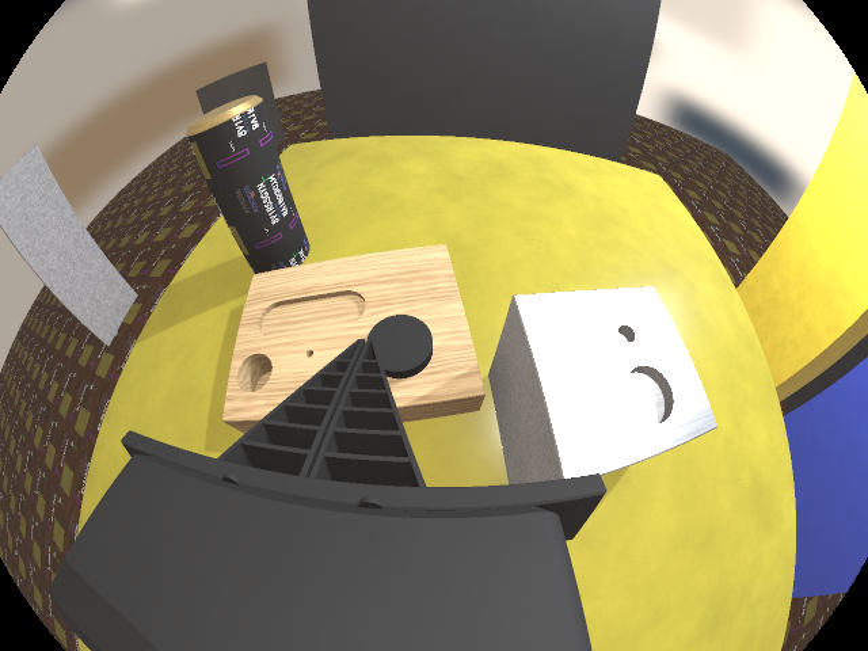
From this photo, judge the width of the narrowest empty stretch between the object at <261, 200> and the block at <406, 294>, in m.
0.012
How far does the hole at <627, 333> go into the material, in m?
0.006
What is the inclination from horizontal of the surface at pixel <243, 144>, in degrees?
90
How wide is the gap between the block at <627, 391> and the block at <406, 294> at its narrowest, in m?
0.009
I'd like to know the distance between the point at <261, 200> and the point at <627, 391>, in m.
0.218
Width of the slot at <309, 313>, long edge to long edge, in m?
0.027
